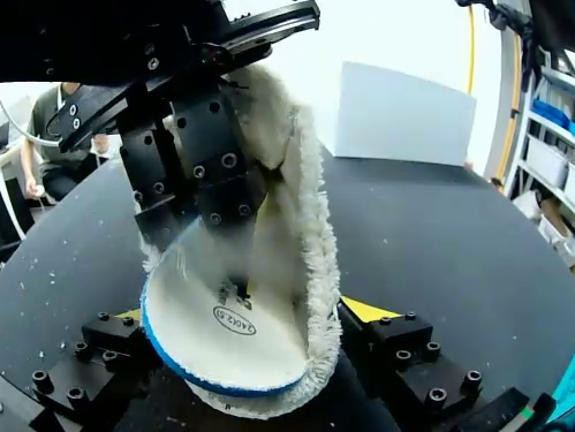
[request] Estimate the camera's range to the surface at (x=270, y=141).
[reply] Around 11 cm.
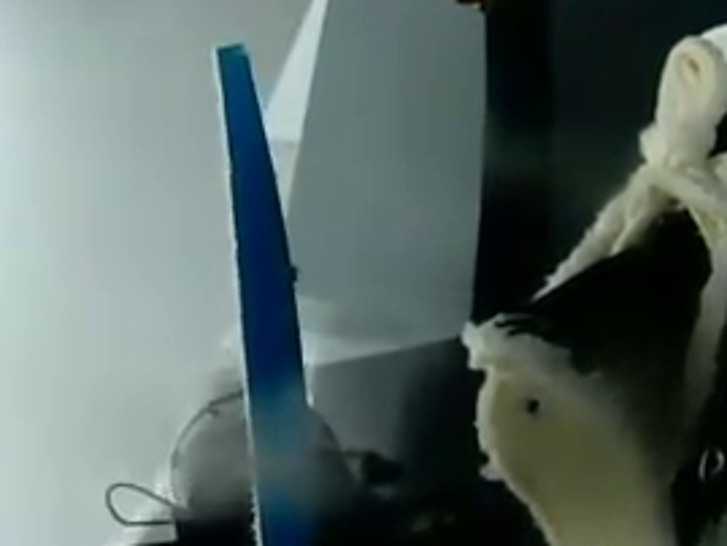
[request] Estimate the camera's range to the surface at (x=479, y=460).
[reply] Around 34 cm.
